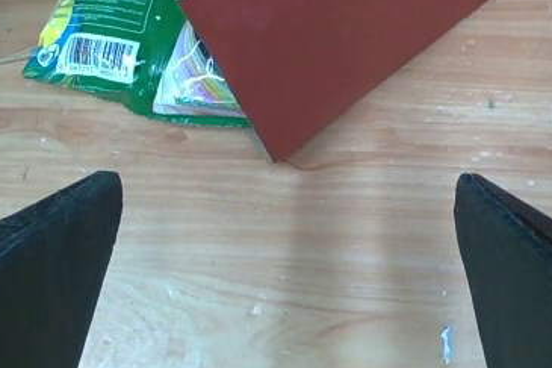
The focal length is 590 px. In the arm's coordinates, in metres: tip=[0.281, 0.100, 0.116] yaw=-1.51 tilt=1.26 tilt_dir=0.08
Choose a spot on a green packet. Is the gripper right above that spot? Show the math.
Green packet: pixel (118, 40)
Going straight down, the gripper lands at: (310, 255)
Gap right in the picture ≈ -0.080 m
Gap up in the picture ≈ 0.086 m
Picture right, in the arm's axes = (cos(yaw), sin(yaw)) = (cos(-1.51), sin(-1.51)) = (0.061, -0.998)
Picture up, in the arm's axes = (-sin(yaw), cos(yaw)) = (0.998, 0.061)
Move = gap right · picture right + gap up · picture up = -0.080 · (0.061, -0.998) + 0.086 · (0.998, 0.061) = (0.081, 0.085) m
Goal = tip + move = (0.281, 0.100) + (0.081, 0.085) = (0.362, 0.185) m
Length of the move = √(0.081² + 0.085²) = 0.117 m
Lined up (within 0.02 m)? 0.117 ≥ 0.02, so no
